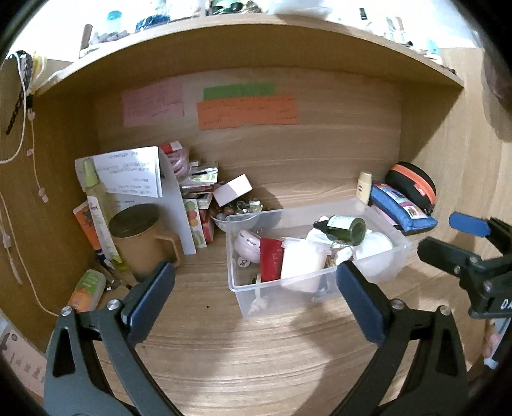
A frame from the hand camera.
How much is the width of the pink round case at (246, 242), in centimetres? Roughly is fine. Just about 4cm.
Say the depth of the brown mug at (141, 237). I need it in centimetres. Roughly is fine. The camera is 24cm from the brown mug at (141, 237).
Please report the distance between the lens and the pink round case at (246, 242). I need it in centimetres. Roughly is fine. Close to 29cm.
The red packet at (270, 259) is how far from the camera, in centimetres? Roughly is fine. 28cm.
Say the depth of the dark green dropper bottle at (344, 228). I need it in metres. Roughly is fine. About 0.26m from the camera.
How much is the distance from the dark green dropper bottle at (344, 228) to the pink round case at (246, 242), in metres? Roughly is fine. Around 0.14m, point to point.
